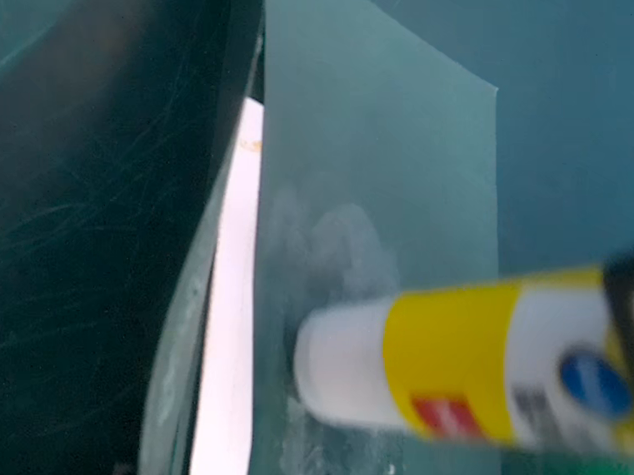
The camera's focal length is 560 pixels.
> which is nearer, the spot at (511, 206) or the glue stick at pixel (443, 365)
the glue stick at pixel (443, 365)
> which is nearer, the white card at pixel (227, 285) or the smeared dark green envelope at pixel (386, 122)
the white card
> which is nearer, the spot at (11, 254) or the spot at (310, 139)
the spot at (11, 254)
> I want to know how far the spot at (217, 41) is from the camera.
11.7 cm
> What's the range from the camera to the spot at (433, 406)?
11.7 cm
